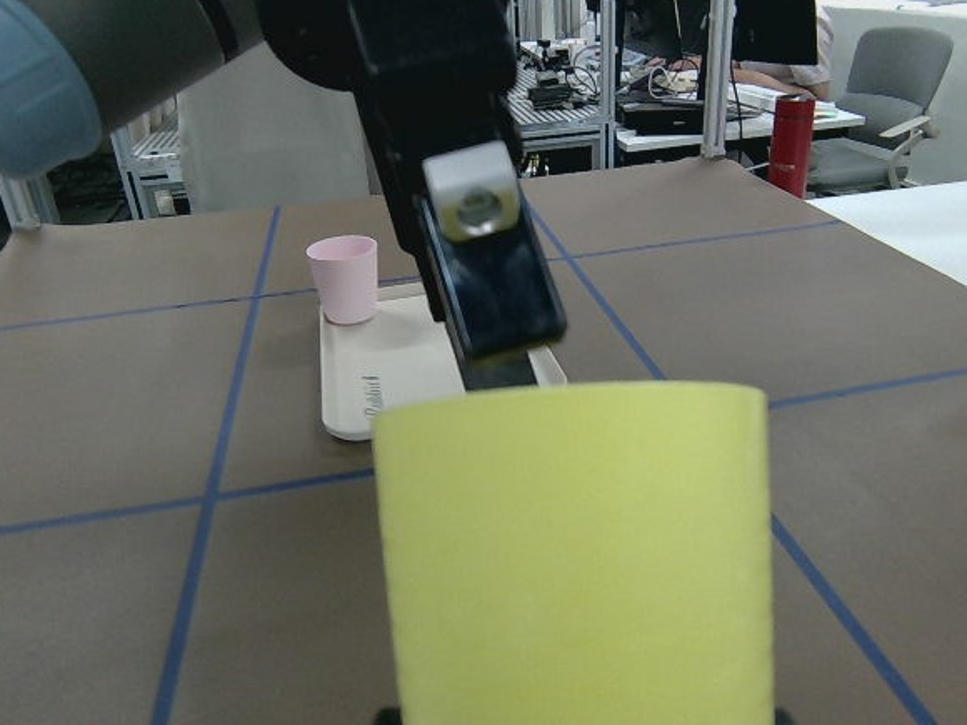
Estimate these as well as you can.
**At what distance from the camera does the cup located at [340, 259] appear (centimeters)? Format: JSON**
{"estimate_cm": 88.2}

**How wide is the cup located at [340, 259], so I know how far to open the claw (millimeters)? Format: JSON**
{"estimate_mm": 68}

